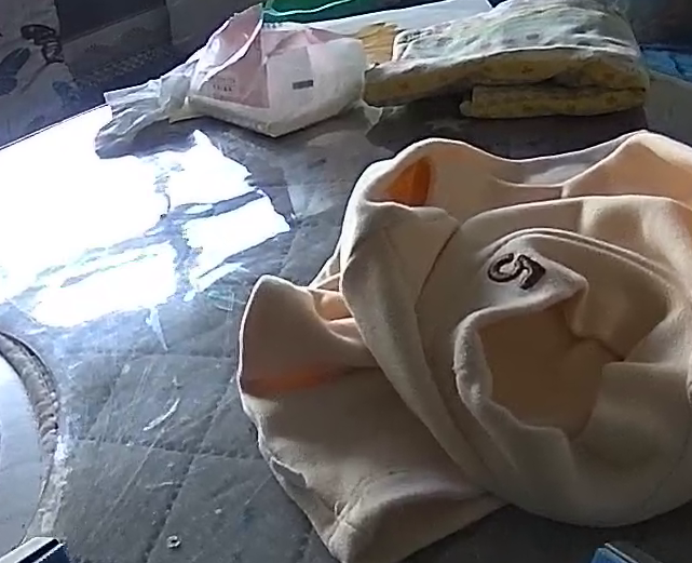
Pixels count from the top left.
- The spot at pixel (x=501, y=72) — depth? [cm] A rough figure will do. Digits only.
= 49
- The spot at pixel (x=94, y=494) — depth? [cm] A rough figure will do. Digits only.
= 27
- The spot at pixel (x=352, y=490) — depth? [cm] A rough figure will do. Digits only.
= 24
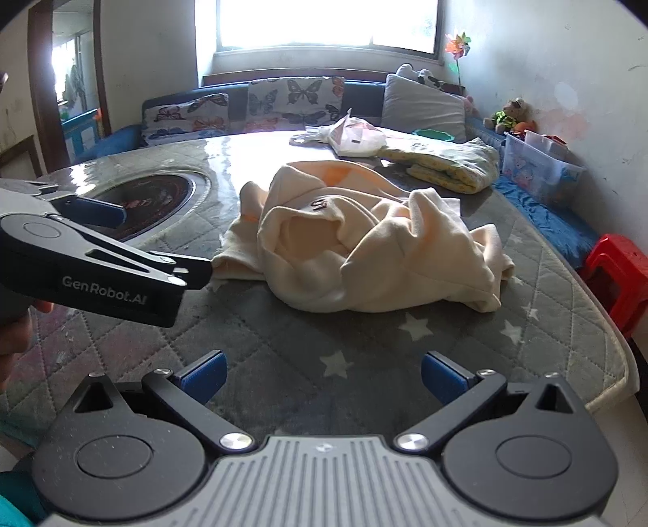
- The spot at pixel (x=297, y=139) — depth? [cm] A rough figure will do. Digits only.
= 56
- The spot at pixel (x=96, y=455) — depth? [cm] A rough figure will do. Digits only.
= 4
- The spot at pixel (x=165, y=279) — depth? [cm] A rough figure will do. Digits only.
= 10
